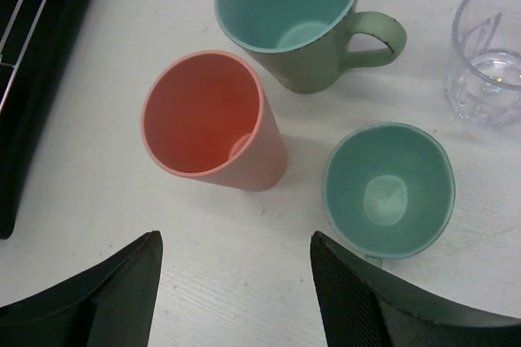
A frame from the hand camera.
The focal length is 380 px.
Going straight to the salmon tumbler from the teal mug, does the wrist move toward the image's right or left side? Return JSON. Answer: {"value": "left"}
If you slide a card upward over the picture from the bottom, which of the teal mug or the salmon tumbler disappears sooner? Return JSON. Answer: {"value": "the salmon tumbler"}
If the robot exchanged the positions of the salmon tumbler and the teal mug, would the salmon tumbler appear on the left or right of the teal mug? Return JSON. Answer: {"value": "right"}
